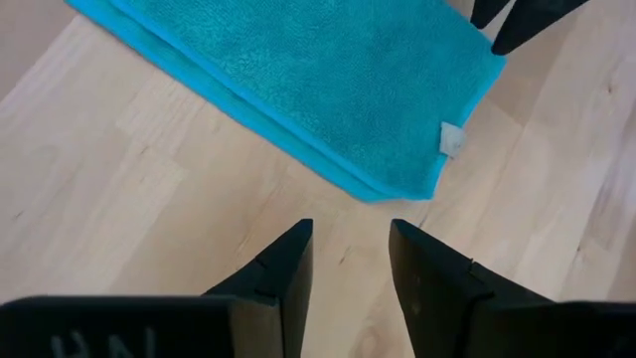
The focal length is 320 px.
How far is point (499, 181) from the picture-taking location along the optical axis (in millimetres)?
242

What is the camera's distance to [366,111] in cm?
21.4

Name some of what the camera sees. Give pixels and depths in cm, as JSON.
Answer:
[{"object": "white tag", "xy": [452, 139], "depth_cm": 23.1}]

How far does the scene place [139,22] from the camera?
176 millimetres

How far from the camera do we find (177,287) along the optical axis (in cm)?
17.8

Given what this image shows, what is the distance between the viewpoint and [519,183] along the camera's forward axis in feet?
0.81

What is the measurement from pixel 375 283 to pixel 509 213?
121 millimetres

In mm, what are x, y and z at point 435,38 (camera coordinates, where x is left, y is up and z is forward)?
(-83, 105, 232)

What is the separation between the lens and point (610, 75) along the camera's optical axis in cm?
28.2

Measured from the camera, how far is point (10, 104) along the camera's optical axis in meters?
0.16

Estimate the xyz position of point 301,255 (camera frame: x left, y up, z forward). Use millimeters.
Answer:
(5, -18, 81)

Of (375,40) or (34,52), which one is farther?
(375,40)

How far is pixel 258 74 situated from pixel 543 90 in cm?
22.8

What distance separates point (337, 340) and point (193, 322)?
0.618 feet

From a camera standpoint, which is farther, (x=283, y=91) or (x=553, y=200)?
(x=553, y=200)

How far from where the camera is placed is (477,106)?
24.1 centimetres

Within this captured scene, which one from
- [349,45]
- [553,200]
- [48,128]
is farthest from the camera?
[553,200]

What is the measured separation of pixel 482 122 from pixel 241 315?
0.812 feet
